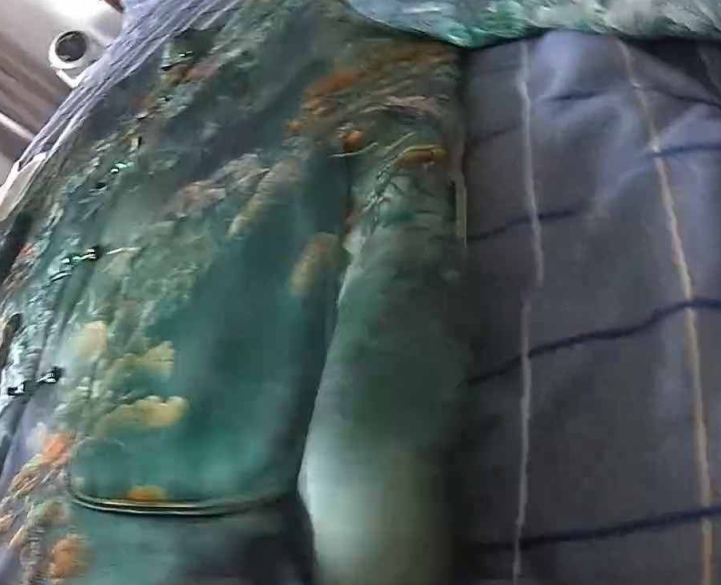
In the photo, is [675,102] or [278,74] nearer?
[675,102]

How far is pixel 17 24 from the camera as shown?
5.754ft

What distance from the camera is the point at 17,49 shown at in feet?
6.055

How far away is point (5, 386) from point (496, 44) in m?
0.366

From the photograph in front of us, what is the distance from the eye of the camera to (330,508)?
0.268 feet

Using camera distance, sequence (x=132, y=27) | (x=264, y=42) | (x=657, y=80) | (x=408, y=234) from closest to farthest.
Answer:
(x=408, y=234), (x=657, y=80), (x=264, y=42), (x=132, y=27)

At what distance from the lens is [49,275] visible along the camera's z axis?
322mm

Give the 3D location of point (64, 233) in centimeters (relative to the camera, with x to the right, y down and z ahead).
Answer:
(-24.0, -5.6, 34.6)

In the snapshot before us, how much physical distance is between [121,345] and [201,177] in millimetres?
94

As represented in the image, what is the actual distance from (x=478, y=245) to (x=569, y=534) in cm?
8.8

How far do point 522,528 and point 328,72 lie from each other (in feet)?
0.686

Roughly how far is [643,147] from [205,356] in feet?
0.490

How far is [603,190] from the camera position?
0.129 meters

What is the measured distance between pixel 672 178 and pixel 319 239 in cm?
10.5

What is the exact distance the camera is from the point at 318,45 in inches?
9.51

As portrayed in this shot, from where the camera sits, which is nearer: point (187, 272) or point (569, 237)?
point (569, 237)

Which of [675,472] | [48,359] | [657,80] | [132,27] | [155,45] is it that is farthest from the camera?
[132,27]

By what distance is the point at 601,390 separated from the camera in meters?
0.099

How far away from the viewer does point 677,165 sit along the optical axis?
0.119 meters

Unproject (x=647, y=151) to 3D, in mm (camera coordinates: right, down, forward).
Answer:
(87, -46, 128)

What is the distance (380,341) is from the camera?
10.2 cm

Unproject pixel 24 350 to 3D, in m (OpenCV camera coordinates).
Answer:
(-0.231, 0.031, 0.277)

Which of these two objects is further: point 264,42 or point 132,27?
point 132,27
